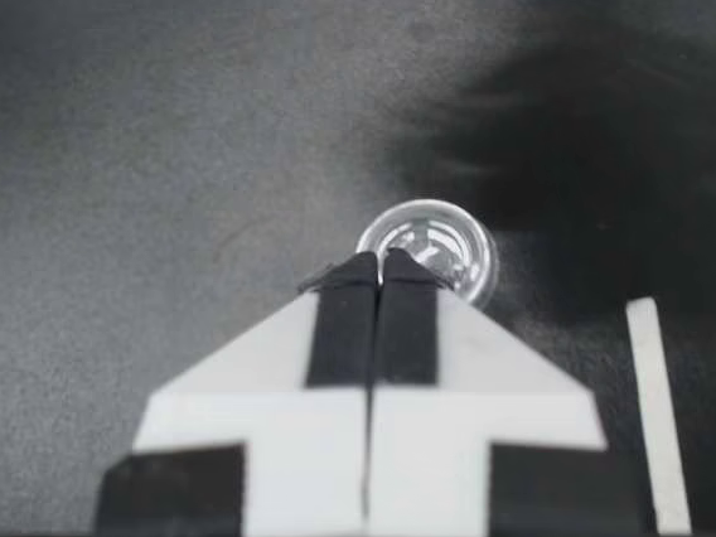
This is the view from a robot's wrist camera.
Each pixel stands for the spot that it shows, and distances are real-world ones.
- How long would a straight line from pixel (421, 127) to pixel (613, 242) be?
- 0.086 m.
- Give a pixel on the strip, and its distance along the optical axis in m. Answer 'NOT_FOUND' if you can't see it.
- (658, 410), 0.248 m
